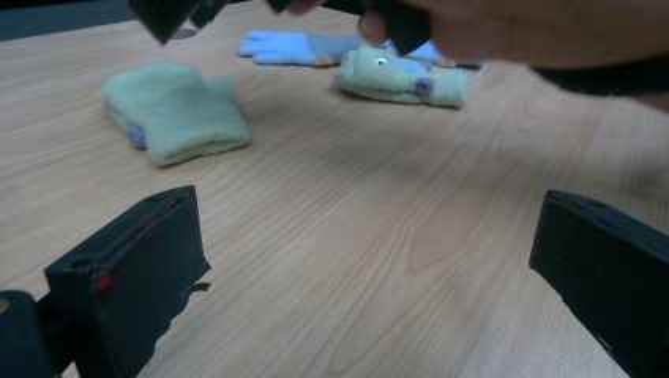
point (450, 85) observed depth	28.9 cm
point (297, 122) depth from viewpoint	25.9 cm
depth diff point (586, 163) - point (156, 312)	16.6 cm
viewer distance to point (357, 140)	24.2 cm
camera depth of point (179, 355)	12.2 cm
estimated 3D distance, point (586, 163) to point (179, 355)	27.1 cm
